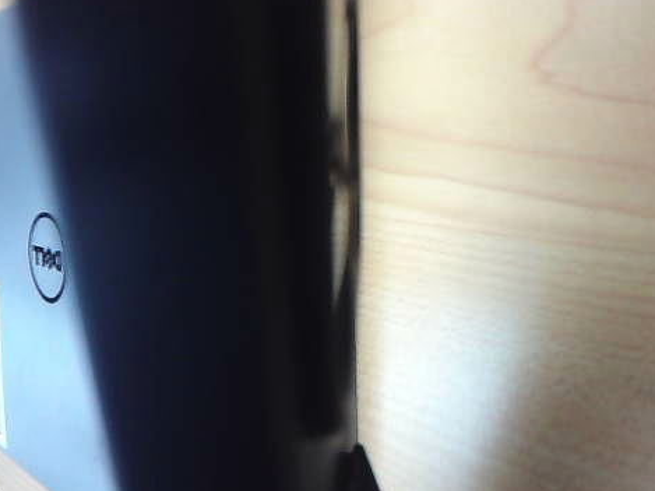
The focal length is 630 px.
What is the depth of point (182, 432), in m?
0.230
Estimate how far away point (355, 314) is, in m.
0.184
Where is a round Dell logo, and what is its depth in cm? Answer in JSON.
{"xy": [45, 239], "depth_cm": 29.6}
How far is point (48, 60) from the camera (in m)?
0.287
